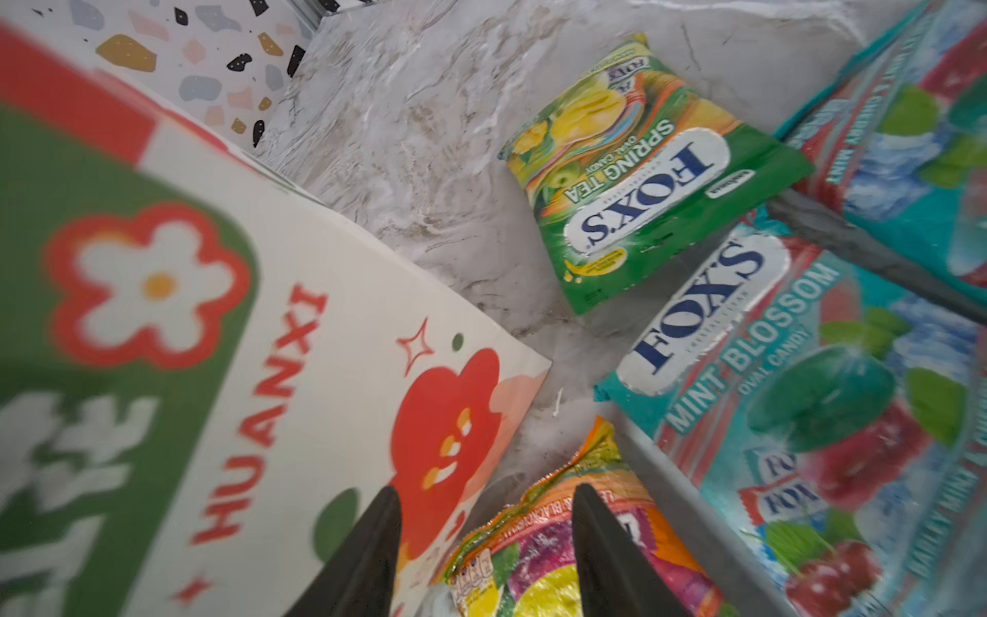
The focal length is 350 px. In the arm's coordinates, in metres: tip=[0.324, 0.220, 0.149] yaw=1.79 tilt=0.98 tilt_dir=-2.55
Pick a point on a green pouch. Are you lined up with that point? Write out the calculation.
Green pouch: at (635, 165)
Going straight down, the gripper lands at: (587, 485)
Error right in the image ≈ 0.059 m
Error up in the image ≈ 0.172 m
Image right, in the arm's axes = (cos(yaw), sin(yaw)) = (cos(1.79), sin(1.79)) = (-0.217, 0.976)
Image up, in the arm's axes = (-sin(yaw), cos(yaw)) = (-0.976, -0.217)
Move = error right × image right + error up × image up = 0.059 × (-0.217, 0.976) + 0.172 × (-0.976, -0.217) = (-0.181, 0.020) m
New position = tip + move = (0.324, 0.220) + (-0.181, 0.020) = (0.143, 0.240) m
Distance to move = √((-0.181)² + 0.020²) = 0.182 m
Lined up (within 0.02 m)? 0.182 ≥ 0.02, so no
